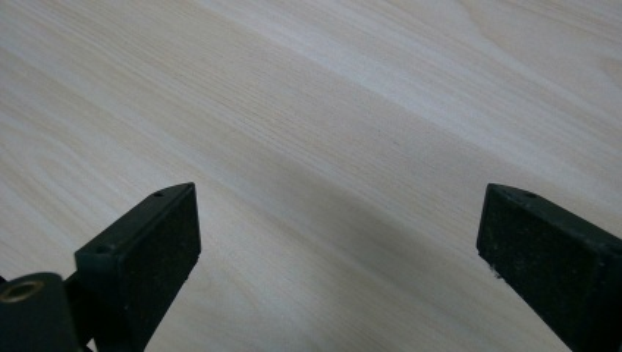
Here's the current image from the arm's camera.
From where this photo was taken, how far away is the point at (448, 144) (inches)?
6.2
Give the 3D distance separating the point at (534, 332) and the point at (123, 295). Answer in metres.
0.166
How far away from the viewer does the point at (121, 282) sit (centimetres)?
6.0
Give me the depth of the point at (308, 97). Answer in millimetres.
171
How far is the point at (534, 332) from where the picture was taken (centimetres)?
14.3
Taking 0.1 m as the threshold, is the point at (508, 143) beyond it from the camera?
Yes
